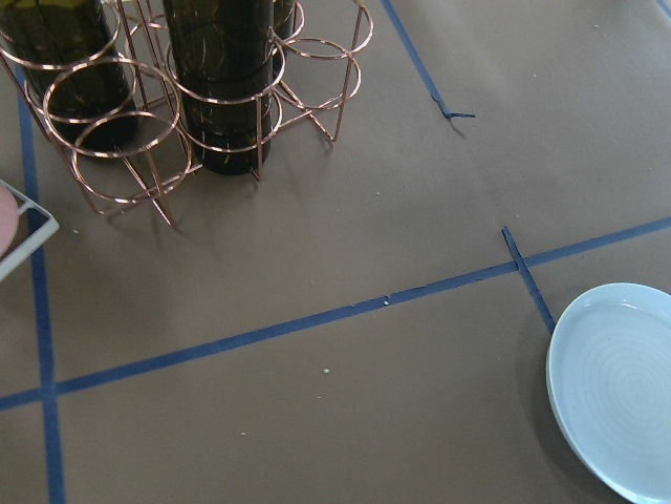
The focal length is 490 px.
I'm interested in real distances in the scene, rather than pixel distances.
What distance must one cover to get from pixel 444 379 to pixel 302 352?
117 mm

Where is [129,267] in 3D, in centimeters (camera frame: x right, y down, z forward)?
(-16.9, 1.0, 39.8)

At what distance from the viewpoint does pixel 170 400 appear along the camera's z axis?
0.360 meters

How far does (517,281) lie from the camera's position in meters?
0.444

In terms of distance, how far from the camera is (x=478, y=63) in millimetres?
559

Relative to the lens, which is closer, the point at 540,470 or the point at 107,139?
the point at 540,470

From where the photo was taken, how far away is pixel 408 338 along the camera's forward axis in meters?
0.407

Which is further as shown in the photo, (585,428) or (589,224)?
(589,224)

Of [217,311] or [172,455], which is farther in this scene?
[217,311]

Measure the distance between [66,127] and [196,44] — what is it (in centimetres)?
15.2

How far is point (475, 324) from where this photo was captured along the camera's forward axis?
1.379 feet

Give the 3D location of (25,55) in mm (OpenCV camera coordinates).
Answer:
(-220, -142, 344)

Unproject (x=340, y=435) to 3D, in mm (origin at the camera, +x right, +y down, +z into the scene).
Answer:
(3, 135, 367)

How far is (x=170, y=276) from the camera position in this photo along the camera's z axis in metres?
0.400

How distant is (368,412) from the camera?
0.377m

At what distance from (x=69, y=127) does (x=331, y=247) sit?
0.239 meters

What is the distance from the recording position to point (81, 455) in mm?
336

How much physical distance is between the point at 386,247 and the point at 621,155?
29.7 centimetres

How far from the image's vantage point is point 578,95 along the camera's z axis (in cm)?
56.1

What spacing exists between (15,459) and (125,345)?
10.0cm

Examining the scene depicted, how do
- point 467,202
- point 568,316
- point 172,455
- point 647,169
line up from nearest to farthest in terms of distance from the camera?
point 172,455
point 568,316
point 467,202
point 647,169

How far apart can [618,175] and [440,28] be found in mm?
260

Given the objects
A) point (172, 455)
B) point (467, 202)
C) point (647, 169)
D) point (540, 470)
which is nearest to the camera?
point (172, 455)
